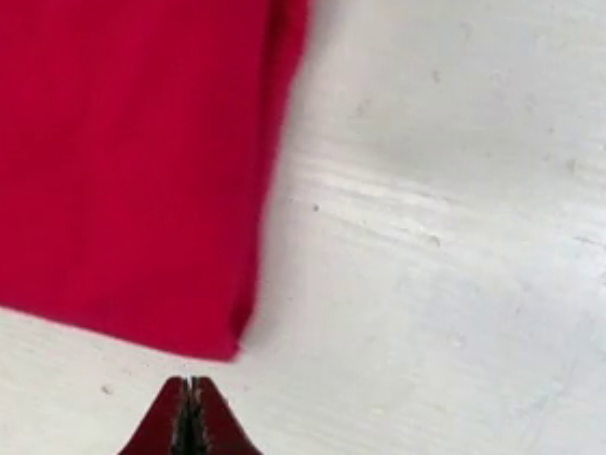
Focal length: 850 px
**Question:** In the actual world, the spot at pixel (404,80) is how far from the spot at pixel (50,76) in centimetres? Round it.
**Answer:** 10 cm

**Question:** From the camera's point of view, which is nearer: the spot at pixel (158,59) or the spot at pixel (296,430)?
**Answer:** The spot at pixel (158,59)

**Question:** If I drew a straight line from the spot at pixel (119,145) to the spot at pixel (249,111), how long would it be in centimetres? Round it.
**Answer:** 4 cm

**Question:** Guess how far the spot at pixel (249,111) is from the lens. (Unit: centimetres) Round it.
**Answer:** 23 cm

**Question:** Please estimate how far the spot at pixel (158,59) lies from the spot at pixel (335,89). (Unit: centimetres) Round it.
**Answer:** 5 cm

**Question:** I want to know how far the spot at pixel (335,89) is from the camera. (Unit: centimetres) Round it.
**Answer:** 23 cm

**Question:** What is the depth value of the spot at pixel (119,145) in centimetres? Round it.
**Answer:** 24 cm

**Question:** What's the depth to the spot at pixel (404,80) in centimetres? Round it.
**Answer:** 23 cm

